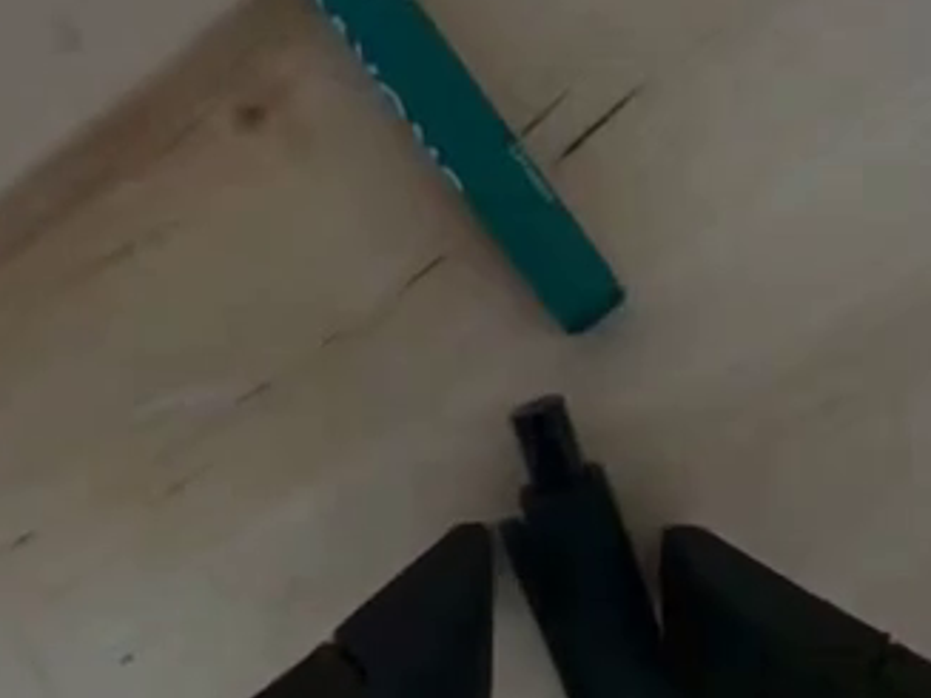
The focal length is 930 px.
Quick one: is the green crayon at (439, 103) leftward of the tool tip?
Yes
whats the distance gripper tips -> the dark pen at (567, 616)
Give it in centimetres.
0.6 centimetres
